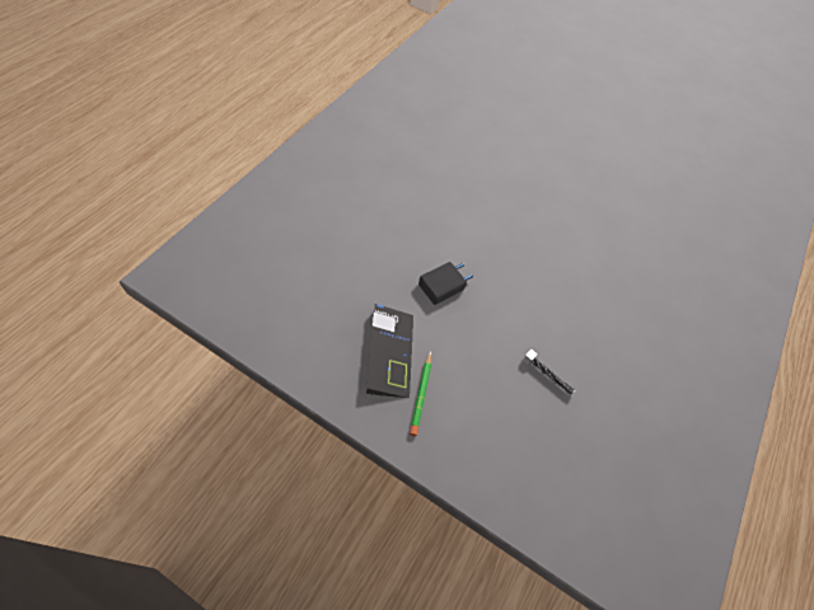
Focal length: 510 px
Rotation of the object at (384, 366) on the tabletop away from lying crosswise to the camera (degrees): 87
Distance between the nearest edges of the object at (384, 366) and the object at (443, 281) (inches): 1.1
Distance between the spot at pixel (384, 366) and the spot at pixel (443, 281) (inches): 5.1
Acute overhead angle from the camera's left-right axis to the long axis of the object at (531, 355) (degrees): 43
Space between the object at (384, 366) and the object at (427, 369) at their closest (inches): 0.3
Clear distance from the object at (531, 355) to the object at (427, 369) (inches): 4.1
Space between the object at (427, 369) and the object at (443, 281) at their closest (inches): 2.5
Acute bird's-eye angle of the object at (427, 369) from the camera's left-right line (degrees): 78
